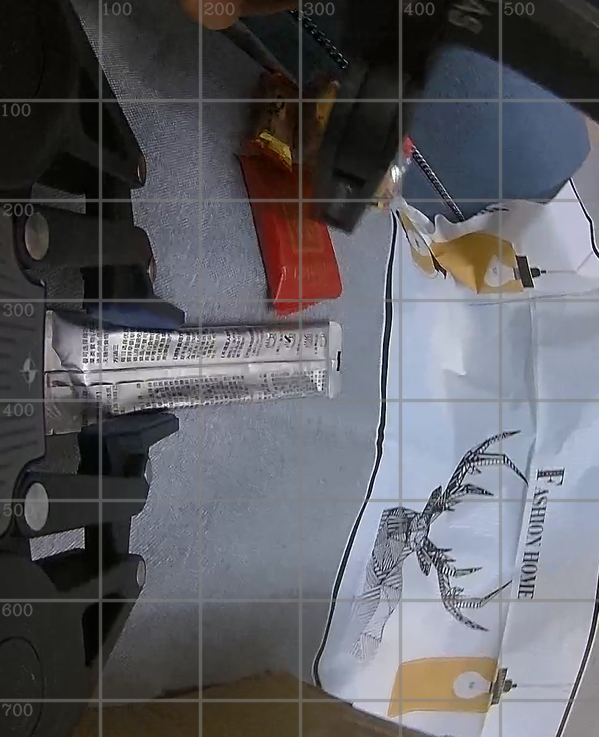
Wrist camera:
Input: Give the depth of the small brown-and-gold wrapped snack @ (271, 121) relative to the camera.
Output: About 20.5 cm
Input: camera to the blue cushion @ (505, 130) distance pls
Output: About 25.5 cm
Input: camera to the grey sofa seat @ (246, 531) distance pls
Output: About 20.2 cm
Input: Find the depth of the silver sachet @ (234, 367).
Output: About 16.3 cm
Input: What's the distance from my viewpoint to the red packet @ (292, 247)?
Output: About 20.9 cm
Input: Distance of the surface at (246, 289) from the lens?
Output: About 20.4 cm
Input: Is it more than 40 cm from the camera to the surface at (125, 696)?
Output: No
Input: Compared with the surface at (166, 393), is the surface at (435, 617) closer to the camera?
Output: No
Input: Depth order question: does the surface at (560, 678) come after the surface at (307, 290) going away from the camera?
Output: Yes
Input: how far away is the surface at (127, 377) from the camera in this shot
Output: About 13.4 cm
